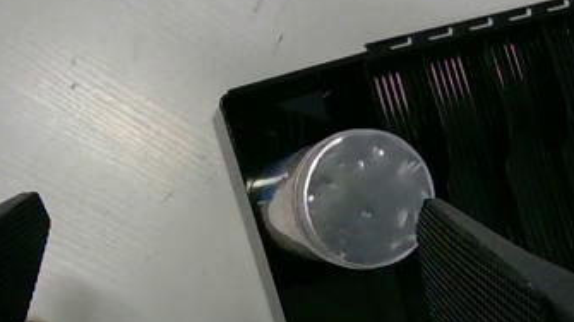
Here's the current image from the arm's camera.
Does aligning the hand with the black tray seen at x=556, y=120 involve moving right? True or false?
True.
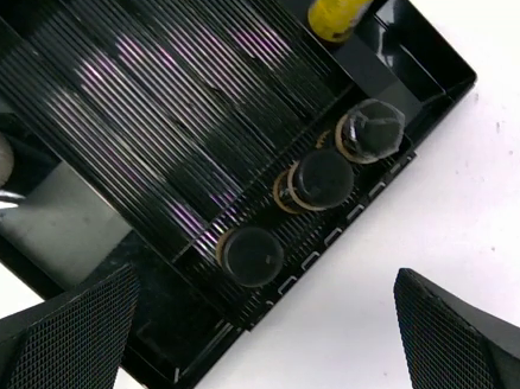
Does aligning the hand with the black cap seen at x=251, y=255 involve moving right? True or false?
False.
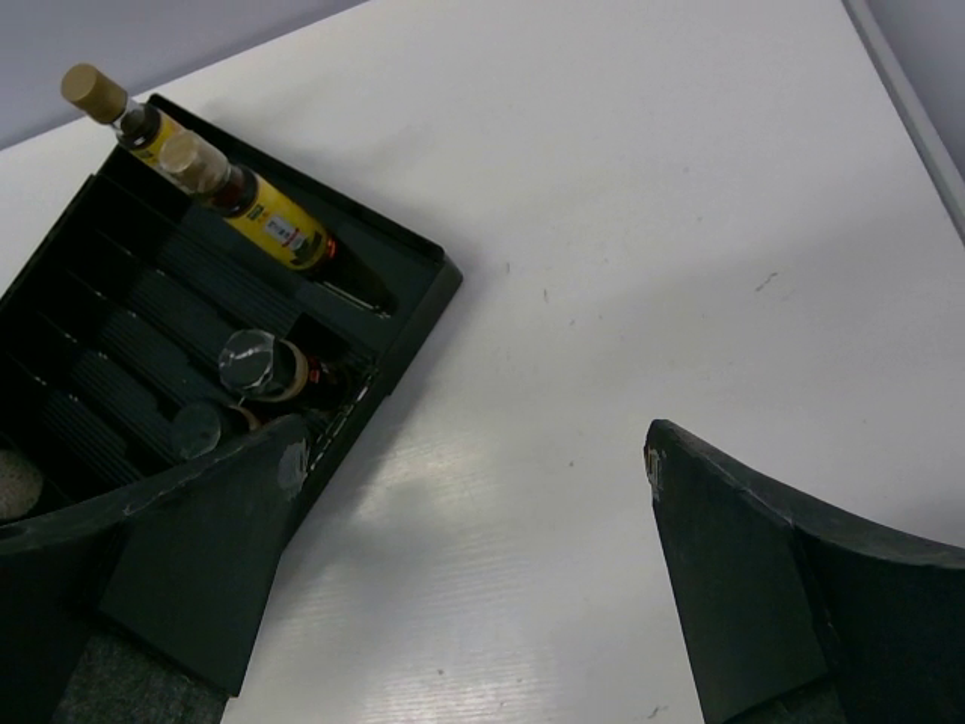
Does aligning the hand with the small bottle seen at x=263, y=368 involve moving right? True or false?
False.
